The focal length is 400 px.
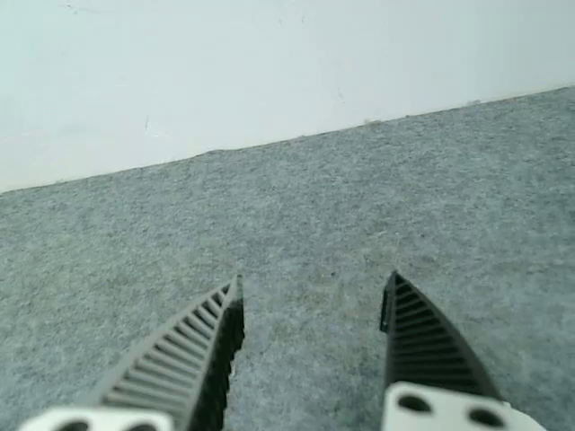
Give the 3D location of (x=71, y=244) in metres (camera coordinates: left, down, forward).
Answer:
(0.206, 0.027, 0.392)

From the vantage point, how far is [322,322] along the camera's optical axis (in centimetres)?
27.4

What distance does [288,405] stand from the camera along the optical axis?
0.773ft

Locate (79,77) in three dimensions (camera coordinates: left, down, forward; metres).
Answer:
(0.214, -0.144, 0.422)

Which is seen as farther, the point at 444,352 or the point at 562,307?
the point at 562,307

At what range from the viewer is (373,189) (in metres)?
0.37

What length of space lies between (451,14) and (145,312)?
0.40 m

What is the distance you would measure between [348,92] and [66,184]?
1.140ft

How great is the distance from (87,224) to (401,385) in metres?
0.41

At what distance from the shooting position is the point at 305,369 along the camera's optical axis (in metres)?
0.25

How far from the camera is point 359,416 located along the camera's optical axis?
0.22 m

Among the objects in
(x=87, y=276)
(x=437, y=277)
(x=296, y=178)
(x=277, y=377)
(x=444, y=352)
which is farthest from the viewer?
(x=296, y=178)

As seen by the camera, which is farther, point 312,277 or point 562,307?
point 312,277

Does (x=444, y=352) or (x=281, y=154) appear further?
(x=281, y=154)

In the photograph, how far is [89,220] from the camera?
0.42 metres

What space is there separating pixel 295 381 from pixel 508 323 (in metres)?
0.14

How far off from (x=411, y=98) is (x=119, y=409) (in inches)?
17.78

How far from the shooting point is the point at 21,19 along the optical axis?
0.38m

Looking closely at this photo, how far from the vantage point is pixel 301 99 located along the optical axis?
1.474 feet

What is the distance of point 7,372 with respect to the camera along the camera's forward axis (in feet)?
0.95

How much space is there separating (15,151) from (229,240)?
30.0 centimetres

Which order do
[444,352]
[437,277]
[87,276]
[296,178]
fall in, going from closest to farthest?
[444,352] → [437,277] → [87,276] → [296,178]

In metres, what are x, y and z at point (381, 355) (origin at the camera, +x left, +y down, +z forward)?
(-0.059, 0.085, 0.249)
